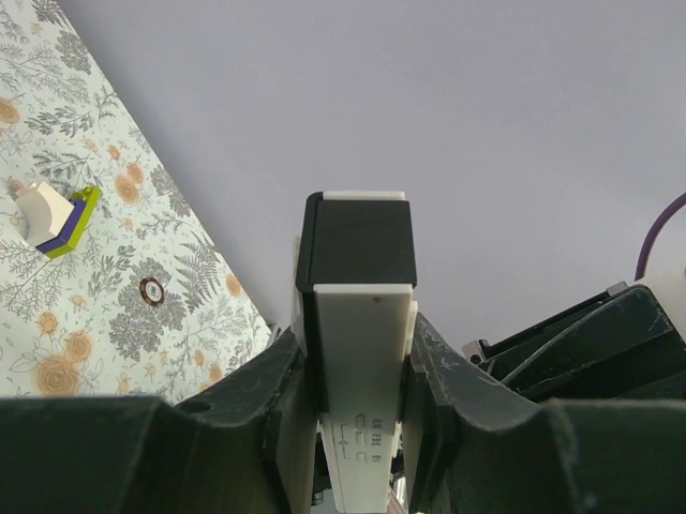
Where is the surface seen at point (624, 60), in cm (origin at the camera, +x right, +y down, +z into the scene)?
(38.9, -27.2, 61.0)

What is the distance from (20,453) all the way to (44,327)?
0.512 metres

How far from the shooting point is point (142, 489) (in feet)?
0.111

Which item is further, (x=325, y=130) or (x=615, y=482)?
(x=325, y=130)

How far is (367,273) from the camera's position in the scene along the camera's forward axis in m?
0.087

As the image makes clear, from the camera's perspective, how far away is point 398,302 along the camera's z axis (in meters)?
0.087

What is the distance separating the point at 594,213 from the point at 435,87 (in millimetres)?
330

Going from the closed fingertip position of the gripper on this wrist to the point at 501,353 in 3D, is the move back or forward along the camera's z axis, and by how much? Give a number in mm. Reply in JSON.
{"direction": "forward", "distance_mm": 78}

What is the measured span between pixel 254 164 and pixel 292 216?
10.5cm

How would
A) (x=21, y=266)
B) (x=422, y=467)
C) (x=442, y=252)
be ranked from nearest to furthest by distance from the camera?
1. (x=422, y=467)
2. (x=21, y=266)
3. (x=442, y=252)

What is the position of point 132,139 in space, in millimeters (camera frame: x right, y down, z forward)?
(-308, -172, 695)

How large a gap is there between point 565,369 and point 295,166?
2.023ft

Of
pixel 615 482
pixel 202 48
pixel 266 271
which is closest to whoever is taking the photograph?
pixel 615 482

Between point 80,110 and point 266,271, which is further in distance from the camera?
point 266,271

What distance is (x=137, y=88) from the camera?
0.718 meters

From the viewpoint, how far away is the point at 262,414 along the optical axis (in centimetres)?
6.6

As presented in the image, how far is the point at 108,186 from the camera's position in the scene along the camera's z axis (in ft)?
2.023

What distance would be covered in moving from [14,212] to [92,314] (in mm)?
127

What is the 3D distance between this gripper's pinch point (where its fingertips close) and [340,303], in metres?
0.063

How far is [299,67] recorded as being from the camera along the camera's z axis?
68.0 centimetres

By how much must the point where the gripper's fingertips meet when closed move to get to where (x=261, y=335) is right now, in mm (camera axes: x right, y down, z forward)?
(-153, 121, 684)

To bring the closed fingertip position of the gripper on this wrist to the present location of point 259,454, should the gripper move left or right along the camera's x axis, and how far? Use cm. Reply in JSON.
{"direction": "left", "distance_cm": 1.7}

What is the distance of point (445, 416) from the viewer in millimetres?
65

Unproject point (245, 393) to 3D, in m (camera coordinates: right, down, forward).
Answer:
(-0.016, 0.023, 0.079)

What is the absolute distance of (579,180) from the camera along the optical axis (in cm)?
69.9

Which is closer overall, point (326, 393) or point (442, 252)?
point (326, 393)

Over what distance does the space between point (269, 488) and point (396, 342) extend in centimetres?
4.2
